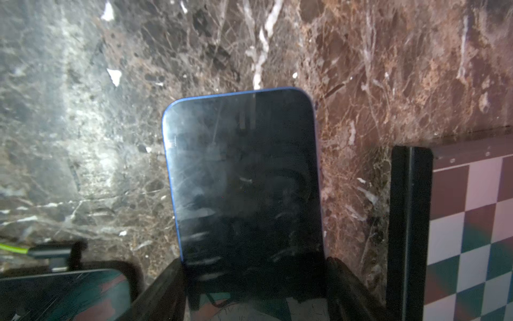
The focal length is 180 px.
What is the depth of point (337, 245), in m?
0.144
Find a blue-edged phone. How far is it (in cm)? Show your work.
Position in the image: (241, 172)
Edge pixels: (235, 92), (252, 297)
Size in pixels = sqrt((252 - 235)^2 + (297 - 92)^2) = 206 px
True size: about 9.3 cm
Distance from the camera = focal length * true size / size in pixels = 180 * 9.3 / 206 = 8.1 cm
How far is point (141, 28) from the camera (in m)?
0.094
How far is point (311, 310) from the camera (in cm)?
9.3
